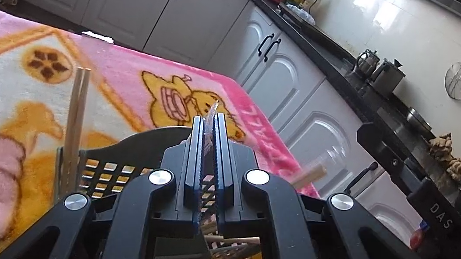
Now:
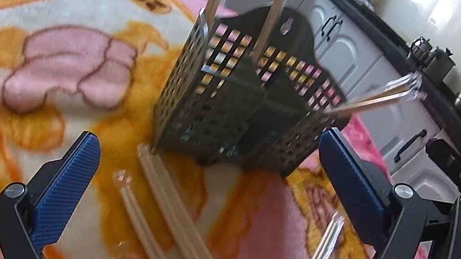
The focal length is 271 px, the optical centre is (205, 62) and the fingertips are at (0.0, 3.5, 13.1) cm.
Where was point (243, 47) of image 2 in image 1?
[127, 175]
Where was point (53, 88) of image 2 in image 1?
out of view
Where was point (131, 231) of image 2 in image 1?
out of view
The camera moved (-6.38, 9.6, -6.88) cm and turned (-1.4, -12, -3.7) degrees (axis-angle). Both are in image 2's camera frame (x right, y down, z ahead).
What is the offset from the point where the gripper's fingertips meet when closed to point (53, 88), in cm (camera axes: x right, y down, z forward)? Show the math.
In image 1: out of view, so can't triangulate
Depth ≈ 22.9 cm
Right of the camera ≈ -14.5 cm
Down from the camera ≈ 2.5 cm
From the fingertips = (right, down, depth) - fingertips = (-14.5, 2.5, 22.9) - (0.0, 3.5, 13.1) = (-14.5, -1.0, 9.8) cm
Between the fingers? no
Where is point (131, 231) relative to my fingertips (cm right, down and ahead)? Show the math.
In image 1: out of view, so can't triangulate
Depth ≈ 17.1 cm
Right of the camera ≈ -5.6 cm
Down from the camera ≈ 12.9 cm
From the fingertips = (right, down, depth) - fingertips = (-5.6, 12.9, 17.1) - (0.0, 3.5, 13.1) = (-5.6, 9.4, 4.0) cm
Between the fingers? no
